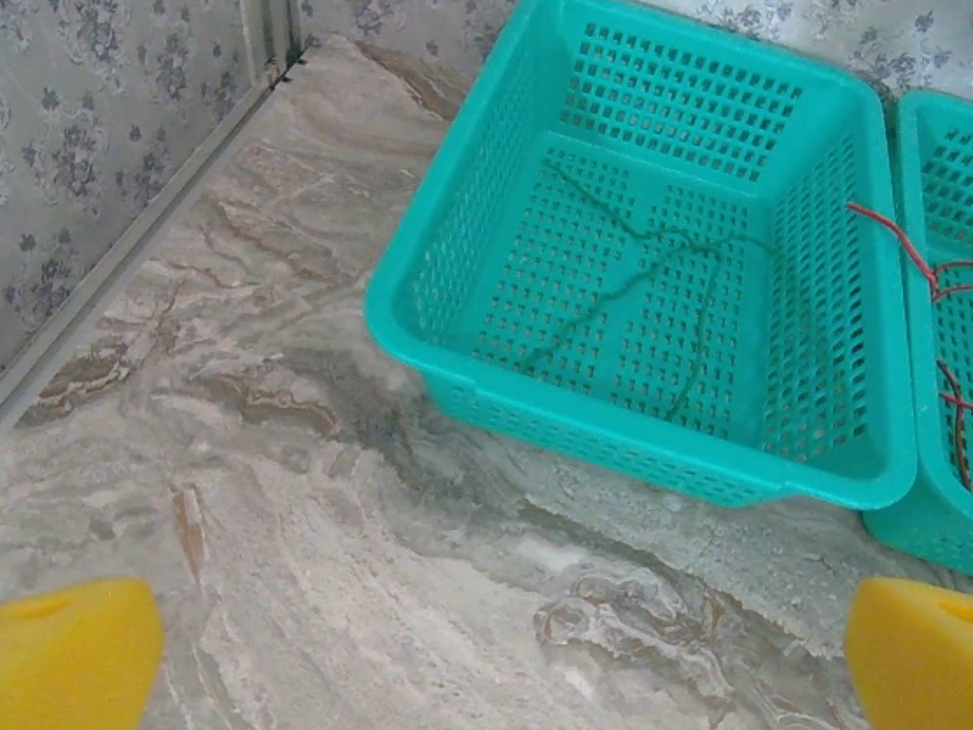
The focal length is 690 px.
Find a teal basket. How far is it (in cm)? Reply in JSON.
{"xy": [629, 279], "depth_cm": 48.4}
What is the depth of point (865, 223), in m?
0.409
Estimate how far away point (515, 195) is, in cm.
51.3
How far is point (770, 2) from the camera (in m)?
0.487
